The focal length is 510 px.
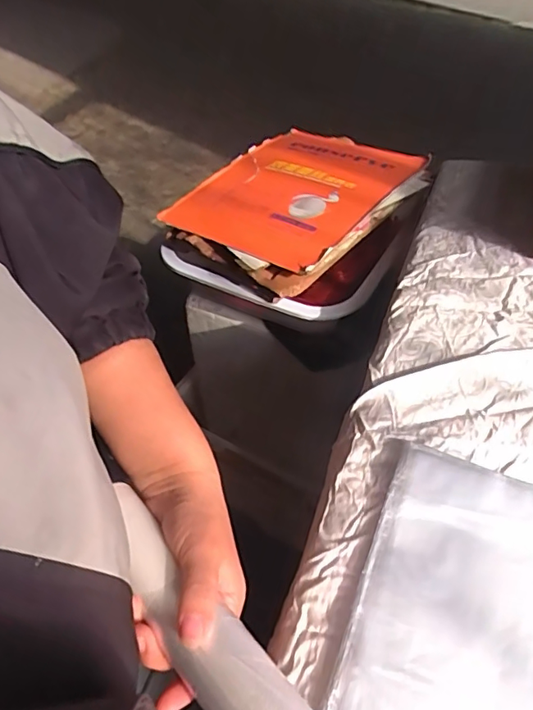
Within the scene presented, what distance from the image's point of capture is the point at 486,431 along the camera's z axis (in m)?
0.390

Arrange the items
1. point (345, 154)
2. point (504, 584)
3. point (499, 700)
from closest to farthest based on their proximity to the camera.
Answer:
point (499, 700) < point (504, 584) < point (345, 154)

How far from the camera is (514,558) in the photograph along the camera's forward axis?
0.325m

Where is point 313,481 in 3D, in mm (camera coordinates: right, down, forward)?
(70, 188, 763)

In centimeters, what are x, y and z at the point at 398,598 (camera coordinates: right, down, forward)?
(8.1, 14.9, 31.3)

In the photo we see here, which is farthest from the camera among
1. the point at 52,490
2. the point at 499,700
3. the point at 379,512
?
the point at 379,512

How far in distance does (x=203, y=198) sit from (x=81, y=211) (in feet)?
1.407

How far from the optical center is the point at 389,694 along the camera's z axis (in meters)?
0.279

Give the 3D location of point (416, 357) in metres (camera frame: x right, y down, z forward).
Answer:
(0.133, 0.002, 0.456)

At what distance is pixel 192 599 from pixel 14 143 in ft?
0.824

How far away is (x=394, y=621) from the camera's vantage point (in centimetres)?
30.3

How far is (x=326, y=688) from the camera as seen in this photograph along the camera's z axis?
11.18 inches

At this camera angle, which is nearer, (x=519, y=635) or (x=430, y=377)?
(x=519, y=635)

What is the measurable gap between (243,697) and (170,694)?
2.06 inches

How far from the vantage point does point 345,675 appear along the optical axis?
0.282 metres

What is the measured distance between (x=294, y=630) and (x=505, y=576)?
135mm

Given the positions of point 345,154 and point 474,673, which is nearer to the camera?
point 474,673

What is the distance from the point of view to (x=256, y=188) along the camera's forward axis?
696 millimetres

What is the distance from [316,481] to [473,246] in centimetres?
39.6

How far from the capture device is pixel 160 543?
0.309 m

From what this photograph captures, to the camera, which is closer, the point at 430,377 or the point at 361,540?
the point at 361,540

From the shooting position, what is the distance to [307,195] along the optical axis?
2.207 feet

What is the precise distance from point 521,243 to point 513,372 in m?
0.180
